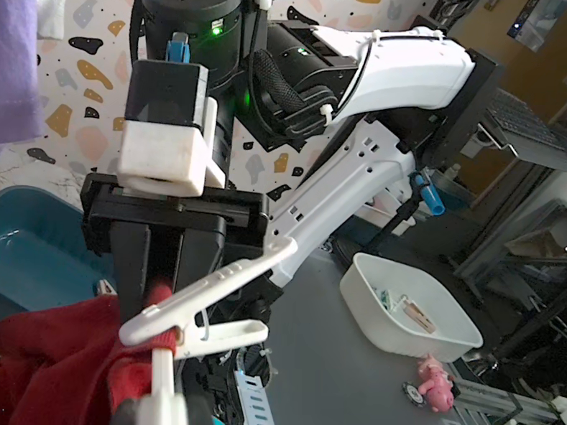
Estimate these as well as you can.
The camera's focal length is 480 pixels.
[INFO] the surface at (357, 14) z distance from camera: 79.6 centimetres
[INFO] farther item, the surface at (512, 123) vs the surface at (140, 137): The surface at (512, 123)
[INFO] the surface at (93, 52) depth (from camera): 67.6 centimetres
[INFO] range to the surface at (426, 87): 49.5 centimetres
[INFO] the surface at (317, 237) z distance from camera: 56.3 centimetres
